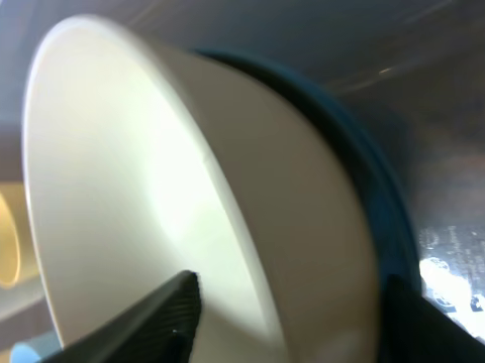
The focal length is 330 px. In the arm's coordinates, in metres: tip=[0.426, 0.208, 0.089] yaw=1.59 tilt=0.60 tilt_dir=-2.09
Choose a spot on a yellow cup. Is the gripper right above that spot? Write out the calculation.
Yellow cup: pixel (1, 221)
Going straight down, the gripper lands at: (377, 225)
Error right in the picture: about -0.272 m
Error up in the picture: about -0.021 m
Picture right, in the arm's axes = (cos(yaw), sin(yaw)) = (cos(1.59), sin(1.59)) = (-0.019, 1.000)
Picture up, in the arm's axes = (-sin(yaw), cos(yaw)) = (-1.000, -0.019)
Move = error right * picture right + error up * picture up = -0.272 * (-0.019, 1.000) + (-0.021) * (-1.000, -0.019) = (0.026, -0.272) m
New position = tip + move = (0.426, 0.208) + (0.026, -0.272) = (0.452, -0.064) m
Distance to move = sqrt(0.026^2 + (-0.272)^2) = 0.273 m
Lined up (within 0.02 m)? 0.273 >= 0.02, so no
